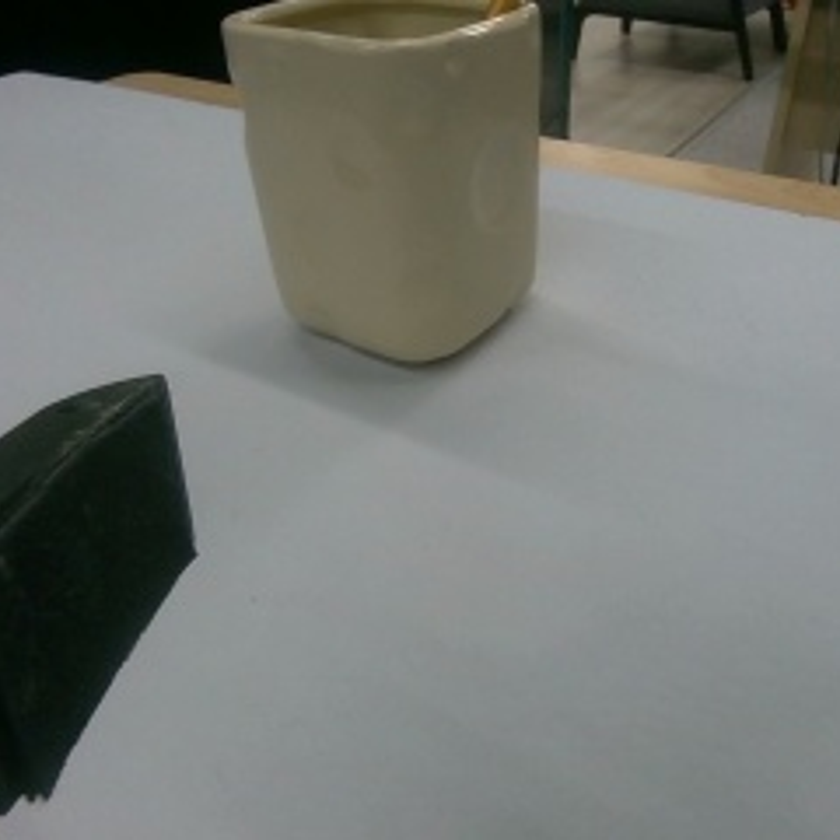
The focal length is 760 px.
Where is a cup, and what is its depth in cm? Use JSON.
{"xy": [390, 89], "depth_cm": 20.9}
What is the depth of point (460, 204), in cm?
24.1
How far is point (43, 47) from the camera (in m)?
1.154
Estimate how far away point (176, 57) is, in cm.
134.0
